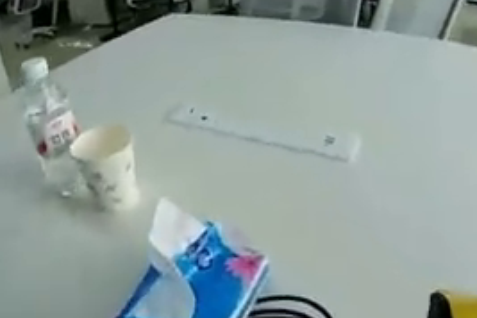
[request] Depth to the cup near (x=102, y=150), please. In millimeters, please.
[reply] 435 millimeters
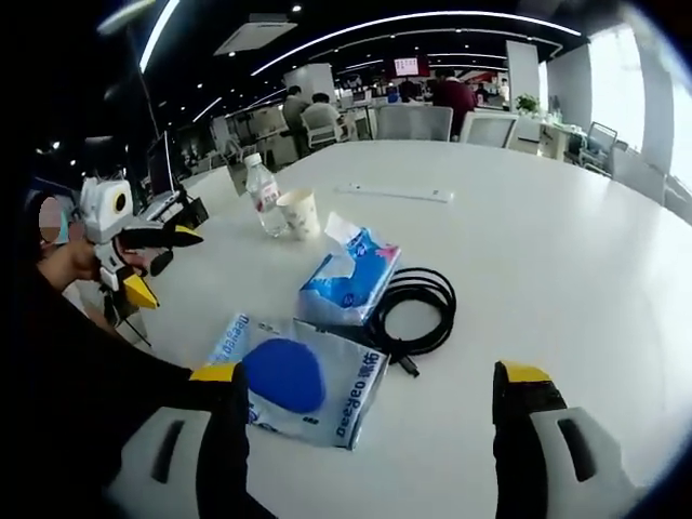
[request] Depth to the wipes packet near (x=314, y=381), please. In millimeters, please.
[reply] 211 millimeters
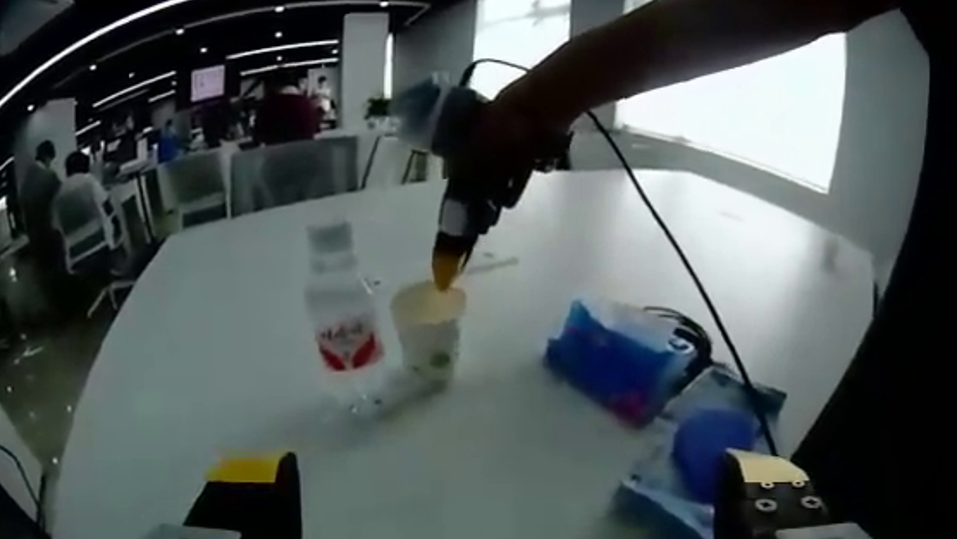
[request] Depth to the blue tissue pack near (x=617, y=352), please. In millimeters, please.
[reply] 348 millimeters
